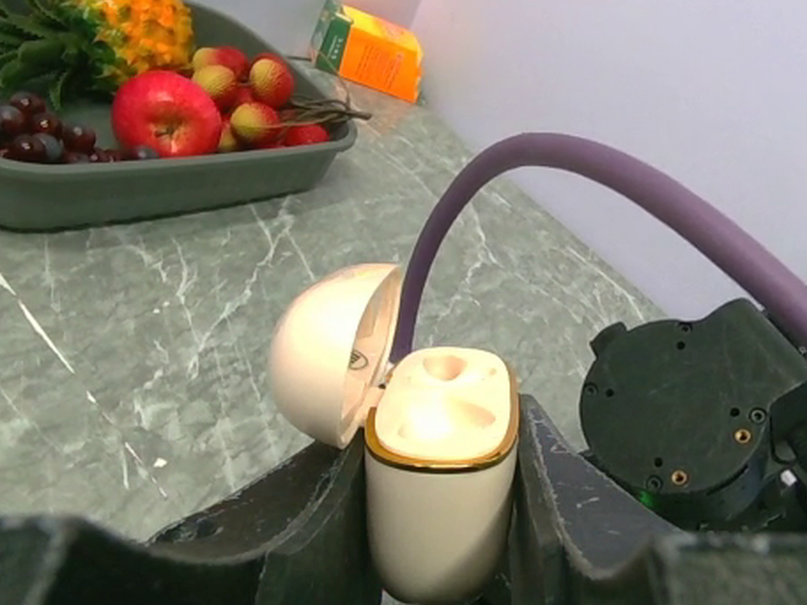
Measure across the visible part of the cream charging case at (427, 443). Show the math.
Physical span ~ 5.1 cm
Endpoints: (329, 278), (499, 564)
Span in pixels = sqrt((499 - 329)**2 + (564 - 278)**2) = 333 px
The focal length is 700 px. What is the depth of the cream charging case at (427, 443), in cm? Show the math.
Depth = focal length * physical span / span in pixels = 700 * 5.1 / 333 = 10.7 cm
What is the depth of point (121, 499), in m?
0.349
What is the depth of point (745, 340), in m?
0.206
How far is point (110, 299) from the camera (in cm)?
44.1
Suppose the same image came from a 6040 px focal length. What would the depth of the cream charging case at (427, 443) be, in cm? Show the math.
Depth = focal length * physical span / span in pixels = 6040 * 5.1 / 333 = 92.5 cm
